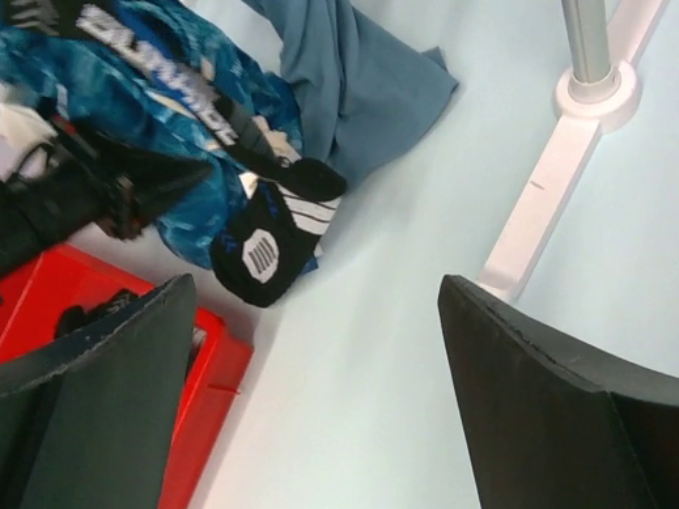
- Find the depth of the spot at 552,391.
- 8.8 cm
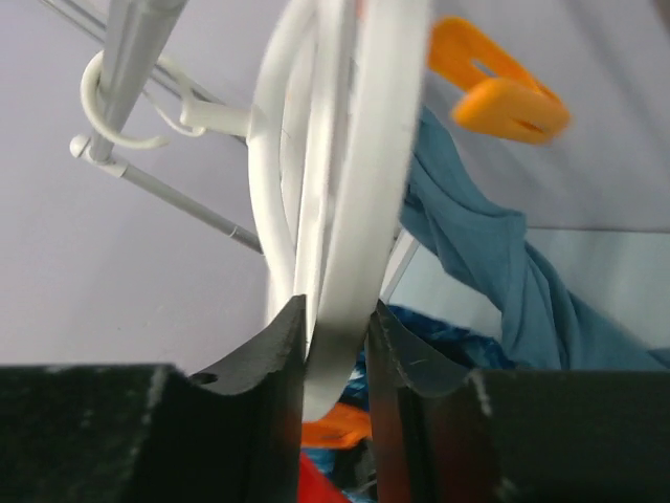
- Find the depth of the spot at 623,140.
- 37.0 cm
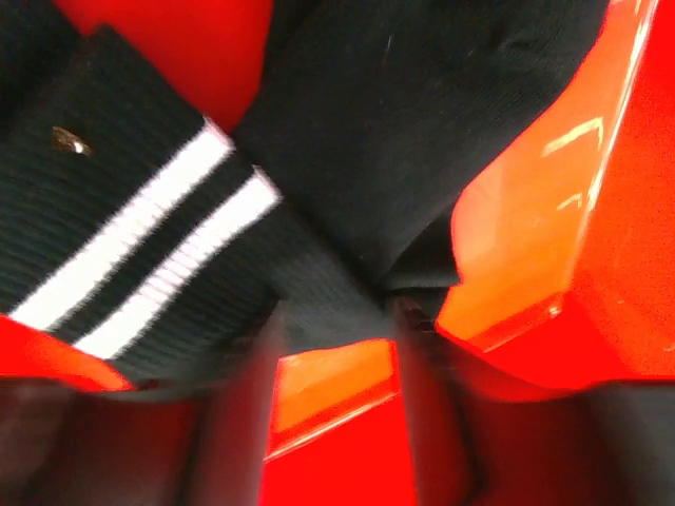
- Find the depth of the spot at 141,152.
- 9.6 cm
